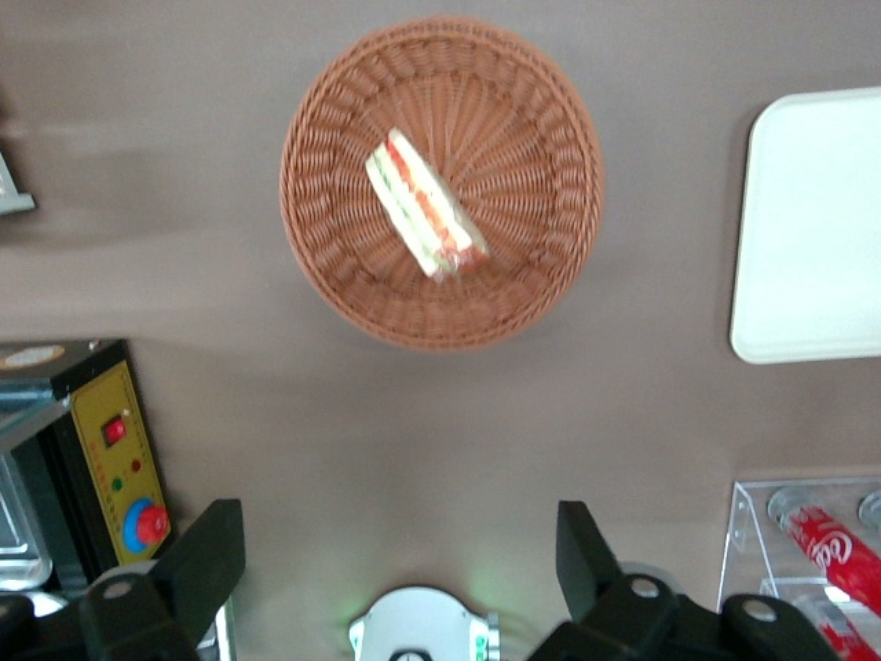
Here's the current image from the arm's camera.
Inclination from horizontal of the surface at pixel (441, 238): 35°
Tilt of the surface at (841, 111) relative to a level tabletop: 1°
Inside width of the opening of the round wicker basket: 27 cm
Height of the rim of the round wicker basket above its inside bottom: 5 cm
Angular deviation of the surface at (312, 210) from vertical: 29°
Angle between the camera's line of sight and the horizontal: 71°
